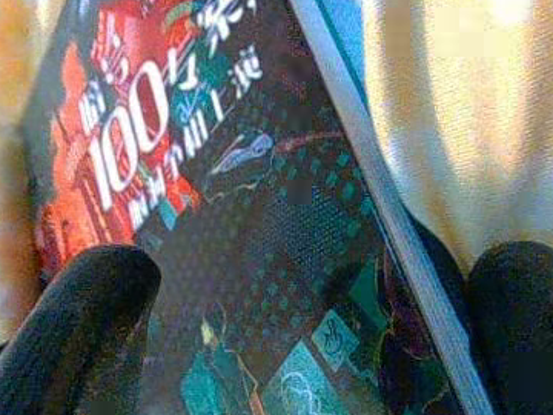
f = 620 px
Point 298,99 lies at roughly 11.2 centimetres from the camera.
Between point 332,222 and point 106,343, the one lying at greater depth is point 332,222.
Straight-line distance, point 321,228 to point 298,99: 2.4 centimetres.
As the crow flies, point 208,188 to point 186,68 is 2.9 centimetres.
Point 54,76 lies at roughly 21.0 centimetres from the camera.
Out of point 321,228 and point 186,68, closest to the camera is point 321,228.
